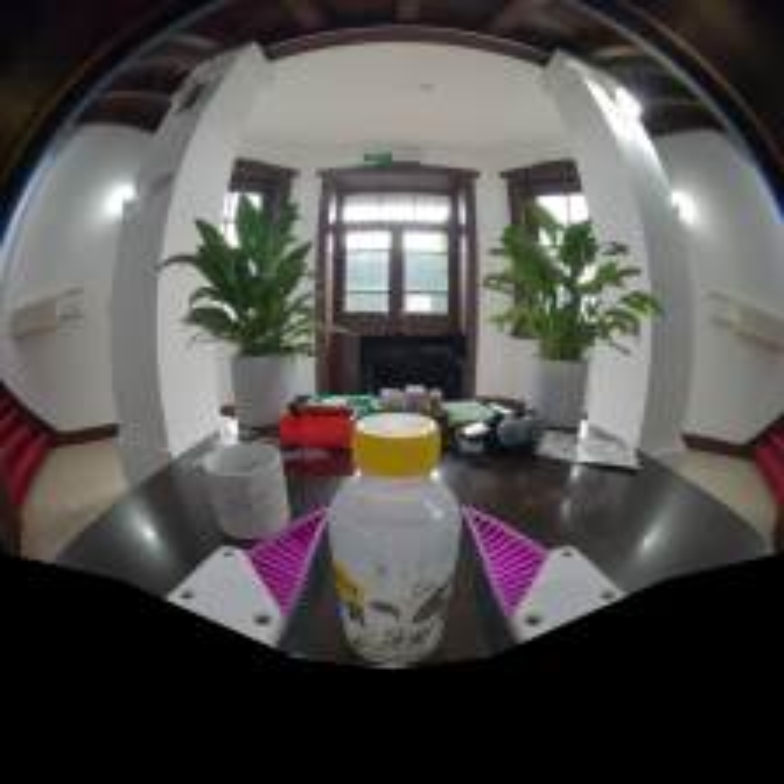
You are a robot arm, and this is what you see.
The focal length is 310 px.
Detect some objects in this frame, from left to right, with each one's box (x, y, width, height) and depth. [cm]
1. green potted plant: [161, 196, 185, 231], 56.6 cm
2. white speckled cup: [203, 444, 87, 95], 25.7 cm
3. red box: [280, 406, 77, 42], 52.6 cm
4. wooden door: [318, 164, 158, 232], 347.4 cm
5. green potted plant: [483, 200, 182, 227], 60.6 cm
6. black headphones: [486, 410, 60, 42], 51.1 cm
7. magazine: [536, 430, 104, 39], 52.8 cm

